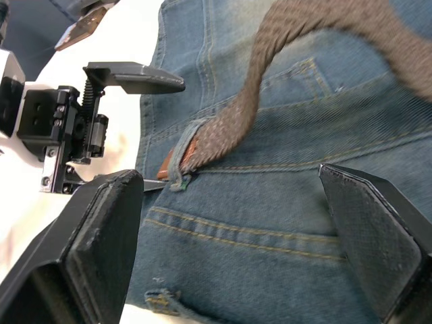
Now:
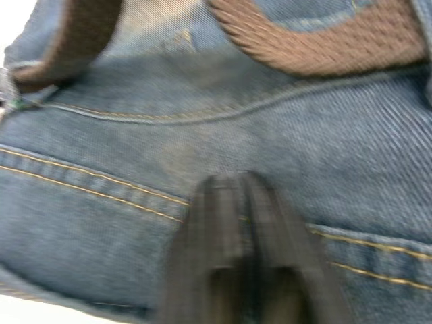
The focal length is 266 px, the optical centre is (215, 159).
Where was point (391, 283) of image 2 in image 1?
out of view
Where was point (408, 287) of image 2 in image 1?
out of view
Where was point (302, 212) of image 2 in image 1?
out of view
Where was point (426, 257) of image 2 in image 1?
out of view
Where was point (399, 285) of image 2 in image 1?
out of view
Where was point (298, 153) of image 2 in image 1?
out of view
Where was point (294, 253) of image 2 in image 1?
out of view
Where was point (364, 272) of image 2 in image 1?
out of view
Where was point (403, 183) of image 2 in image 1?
out of view
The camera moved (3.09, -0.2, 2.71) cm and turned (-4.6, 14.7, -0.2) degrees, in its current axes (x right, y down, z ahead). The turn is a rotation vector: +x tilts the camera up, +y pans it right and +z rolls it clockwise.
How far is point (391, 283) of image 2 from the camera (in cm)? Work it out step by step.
Match in image 1: out of view, so can't triangulate
Depth ≈ 6.7 cm
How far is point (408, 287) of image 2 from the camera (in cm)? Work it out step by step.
Match in image 1: out of view, so can't triangulate
Depth ≈ 6.5 cm
